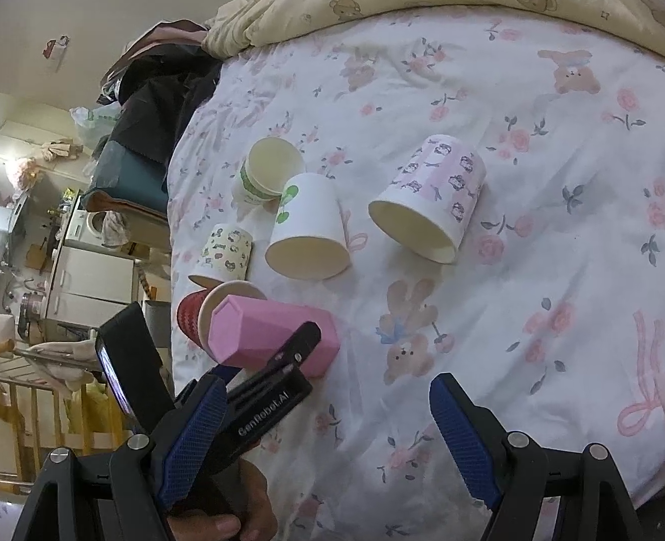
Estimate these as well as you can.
From this vantage point, how far off is the point at 254,517, in millimetres?
138

Straight-line distance, the point at 408,190 to the point at 82,152, in millimetres?
3652

Checking: how far is the point at 82,152 from my camera right now, in millimetres?
2309

